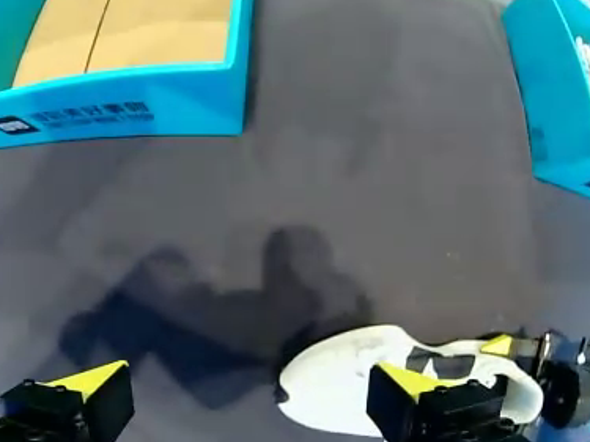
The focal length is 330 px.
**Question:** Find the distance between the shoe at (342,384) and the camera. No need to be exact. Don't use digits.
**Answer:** twenty-eight centimetres

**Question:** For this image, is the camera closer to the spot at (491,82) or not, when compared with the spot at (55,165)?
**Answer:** no

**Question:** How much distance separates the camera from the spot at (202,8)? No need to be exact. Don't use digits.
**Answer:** thirty-seven centimetres

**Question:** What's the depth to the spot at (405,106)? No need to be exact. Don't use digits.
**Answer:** thirty-eight centimetres

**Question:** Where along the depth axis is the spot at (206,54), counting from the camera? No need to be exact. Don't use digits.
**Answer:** thirty-six centimetres

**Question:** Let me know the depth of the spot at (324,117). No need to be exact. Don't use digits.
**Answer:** thirty-seven centimetres

